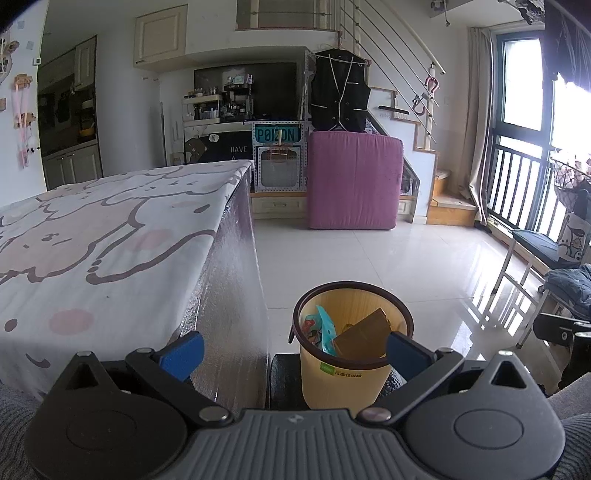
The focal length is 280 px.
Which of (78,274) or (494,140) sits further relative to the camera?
(494,140)

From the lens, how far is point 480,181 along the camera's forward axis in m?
2.239

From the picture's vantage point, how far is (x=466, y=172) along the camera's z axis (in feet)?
7.708

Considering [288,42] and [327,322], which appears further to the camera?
[288,42]

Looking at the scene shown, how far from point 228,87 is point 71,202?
1.851 m

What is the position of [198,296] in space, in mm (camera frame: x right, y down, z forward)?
(-79, 23, 215)

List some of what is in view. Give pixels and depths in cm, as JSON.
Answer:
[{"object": "foil-sided desk", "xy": [110, 237], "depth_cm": 27.3}]

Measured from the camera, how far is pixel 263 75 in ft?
6.577

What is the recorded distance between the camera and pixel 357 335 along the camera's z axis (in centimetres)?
53.1

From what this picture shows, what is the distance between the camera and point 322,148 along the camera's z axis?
1814 millimetres

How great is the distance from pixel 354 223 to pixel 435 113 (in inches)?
60.92

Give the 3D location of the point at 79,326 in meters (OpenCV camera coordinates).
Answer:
(-0.147, 0.040, 0.142)

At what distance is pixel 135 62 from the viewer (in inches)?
57.17

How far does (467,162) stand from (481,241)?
907 millimetres

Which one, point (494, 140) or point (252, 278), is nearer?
point (252, 278)

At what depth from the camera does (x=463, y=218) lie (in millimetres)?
2290

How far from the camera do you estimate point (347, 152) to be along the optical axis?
1.829 m

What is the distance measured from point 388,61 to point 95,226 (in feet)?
7.440
